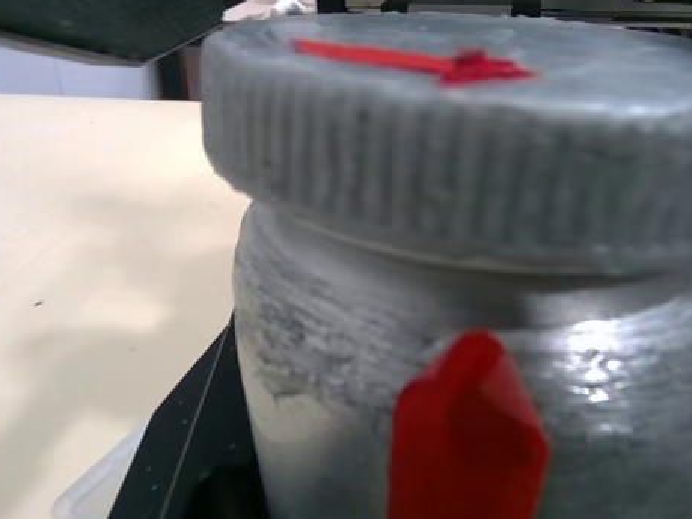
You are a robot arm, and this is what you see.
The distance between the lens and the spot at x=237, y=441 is 6.4 cm.
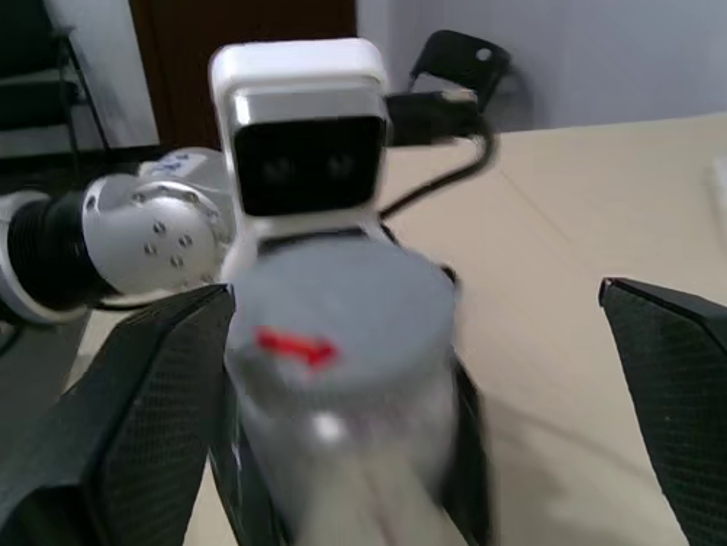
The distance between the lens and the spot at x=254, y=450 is 10.9 cm.
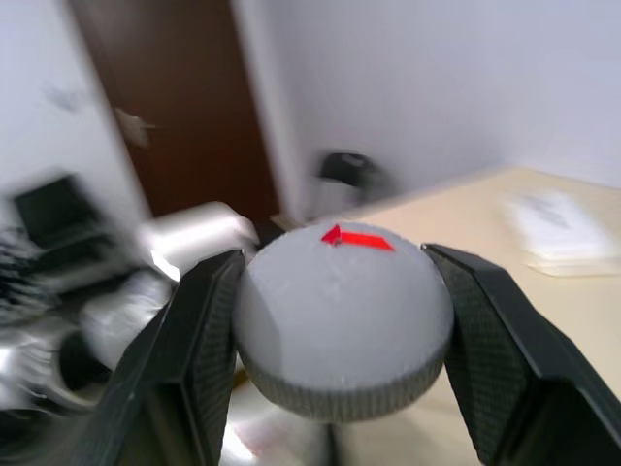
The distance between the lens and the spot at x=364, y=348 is 7.1 cm.
